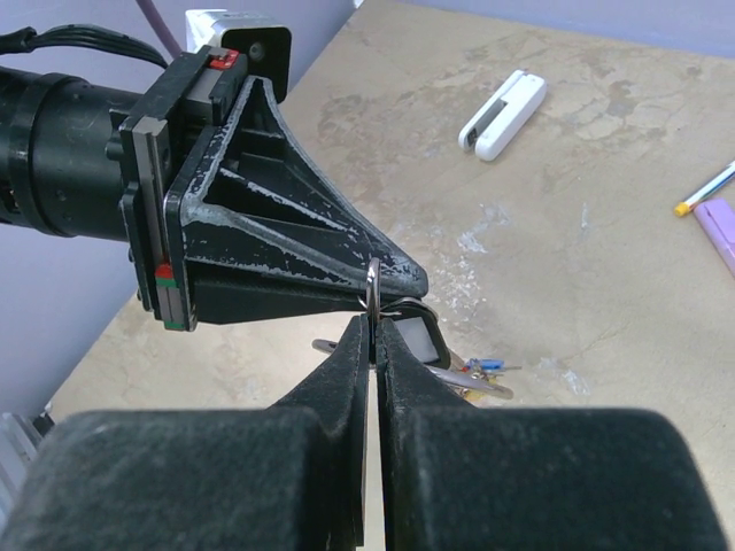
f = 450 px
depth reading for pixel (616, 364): 36 centimetres
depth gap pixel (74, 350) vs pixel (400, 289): 41 centimetres
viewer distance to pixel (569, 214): 42 centimetres
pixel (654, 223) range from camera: 40 centimetres
